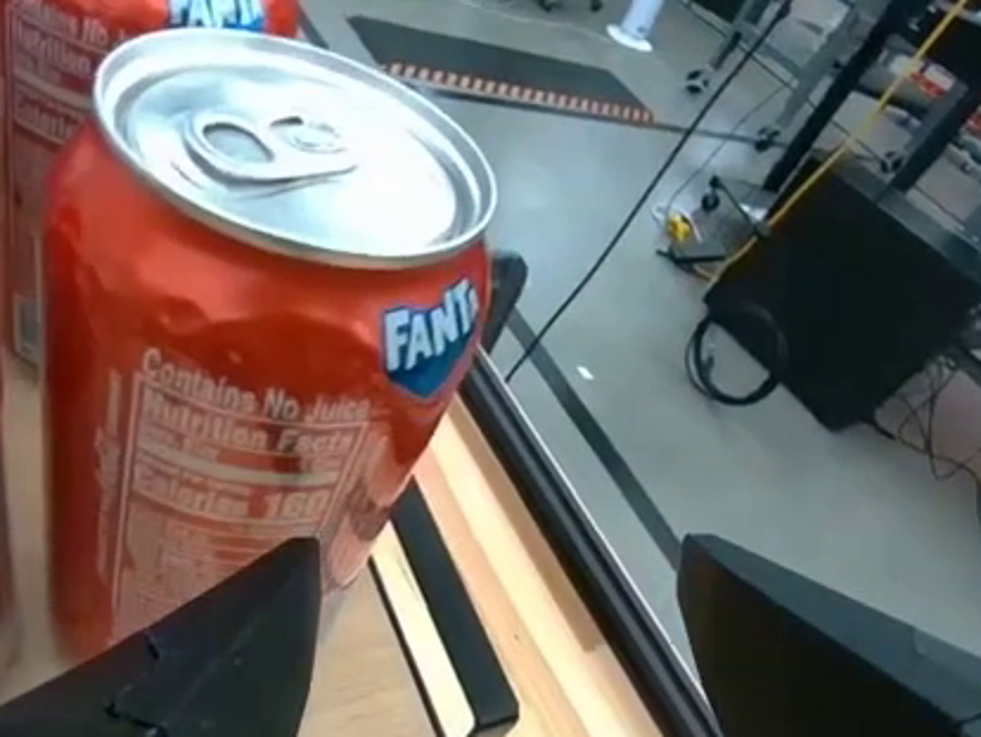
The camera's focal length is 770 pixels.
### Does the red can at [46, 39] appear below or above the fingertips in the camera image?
Above.

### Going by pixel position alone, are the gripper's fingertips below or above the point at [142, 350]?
Below.

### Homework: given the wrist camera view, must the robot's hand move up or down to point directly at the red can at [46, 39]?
Up.

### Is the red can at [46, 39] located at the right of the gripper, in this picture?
No.

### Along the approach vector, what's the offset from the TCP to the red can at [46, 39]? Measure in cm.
5.8 centimetres.

